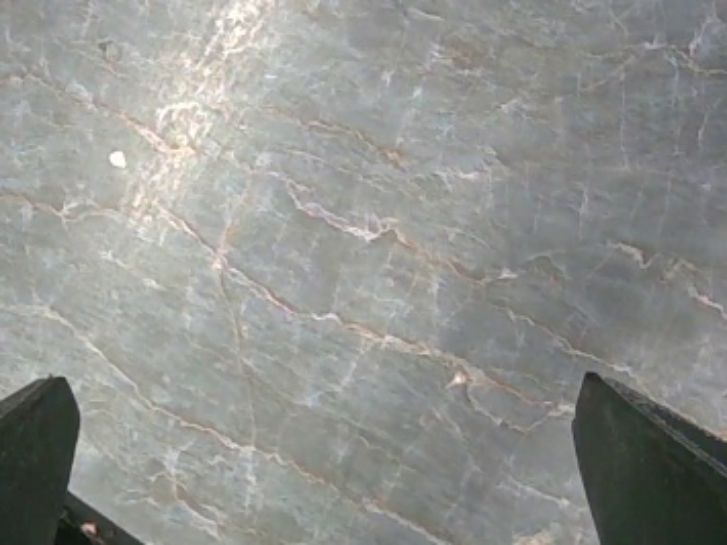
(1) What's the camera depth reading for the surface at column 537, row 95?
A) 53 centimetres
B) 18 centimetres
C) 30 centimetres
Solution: C
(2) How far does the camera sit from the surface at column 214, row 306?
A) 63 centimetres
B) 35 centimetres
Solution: B
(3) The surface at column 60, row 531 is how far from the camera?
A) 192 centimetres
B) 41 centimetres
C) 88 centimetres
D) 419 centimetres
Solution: B
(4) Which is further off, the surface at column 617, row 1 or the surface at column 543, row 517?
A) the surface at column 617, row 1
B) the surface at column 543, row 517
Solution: B
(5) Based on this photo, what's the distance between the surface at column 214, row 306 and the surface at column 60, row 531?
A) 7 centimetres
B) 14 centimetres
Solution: B
